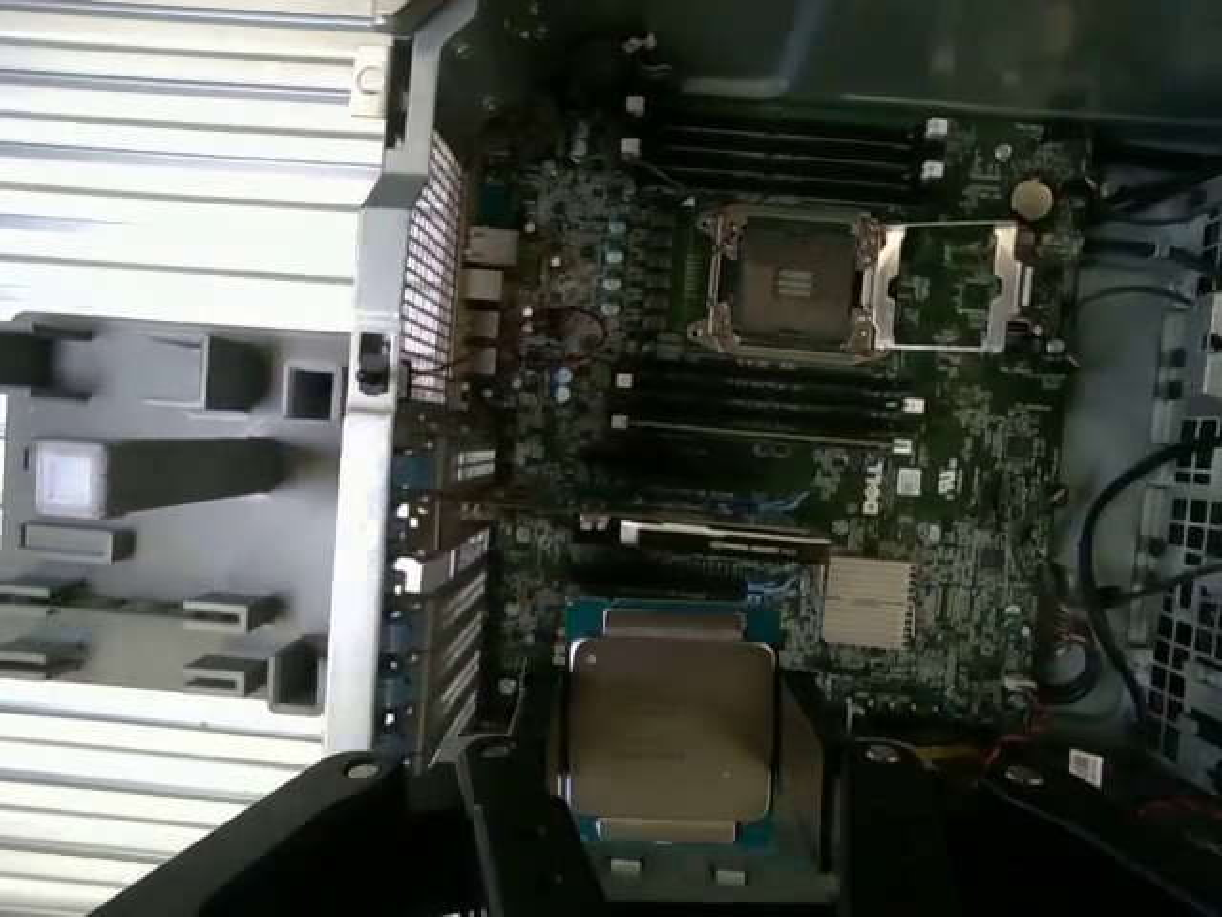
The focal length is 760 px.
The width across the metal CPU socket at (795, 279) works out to 6 centimeters.
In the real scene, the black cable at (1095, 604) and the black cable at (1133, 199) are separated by 21 centimeters, point to point.
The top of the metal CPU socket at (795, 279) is 2 centimeters above the table.
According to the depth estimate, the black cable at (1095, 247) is 39 centimeters from the camera.
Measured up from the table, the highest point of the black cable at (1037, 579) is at 3 centimeters.
